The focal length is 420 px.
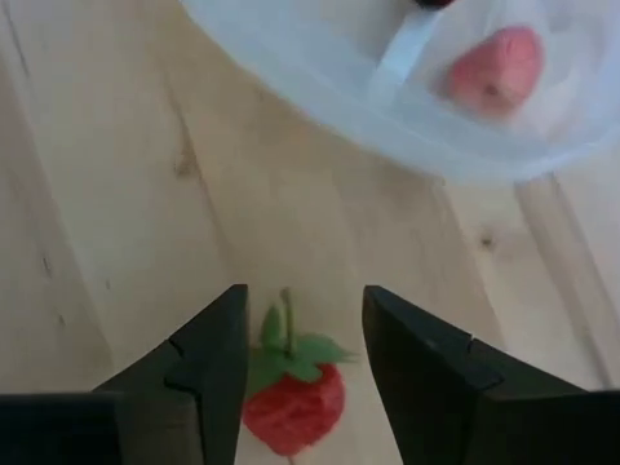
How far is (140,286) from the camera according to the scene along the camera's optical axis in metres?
0.133

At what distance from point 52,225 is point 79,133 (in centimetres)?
3.1

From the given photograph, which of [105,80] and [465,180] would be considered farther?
[465,180]

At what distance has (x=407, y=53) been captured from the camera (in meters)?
0.170

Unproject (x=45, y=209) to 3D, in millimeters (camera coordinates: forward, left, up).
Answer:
(126, 83, 7)

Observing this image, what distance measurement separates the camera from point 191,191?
0.142 m

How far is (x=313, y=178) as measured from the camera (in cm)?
15.5

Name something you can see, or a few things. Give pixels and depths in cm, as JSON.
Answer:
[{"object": "red strawberry", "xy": [296, 397], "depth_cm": 12.5}]

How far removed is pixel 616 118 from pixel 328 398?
0.632 feet

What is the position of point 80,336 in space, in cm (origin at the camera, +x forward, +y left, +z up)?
(12.6, 7.2, -3.3)

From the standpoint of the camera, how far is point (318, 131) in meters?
0.157

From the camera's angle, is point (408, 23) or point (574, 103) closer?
point (408, 23)

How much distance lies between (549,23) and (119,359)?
0.230 metres

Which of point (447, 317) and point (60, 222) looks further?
point (447, 317)

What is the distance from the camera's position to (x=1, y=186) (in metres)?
0.123

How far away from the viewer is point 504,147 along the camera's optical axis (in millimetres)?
181

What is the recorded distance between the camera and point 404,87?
0.563 ft

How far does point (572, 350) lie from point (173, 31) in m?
0.207
